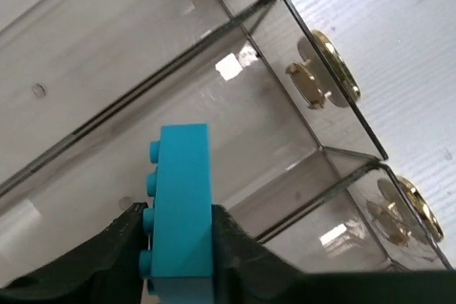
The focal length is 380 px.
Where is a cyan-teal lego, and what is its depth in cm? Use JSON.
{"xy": [179, 265], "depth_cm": 11.7}
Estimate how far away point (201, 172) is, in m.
0.136
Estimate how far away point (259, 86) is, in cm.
20.6
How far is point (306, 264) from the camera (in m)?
0.220
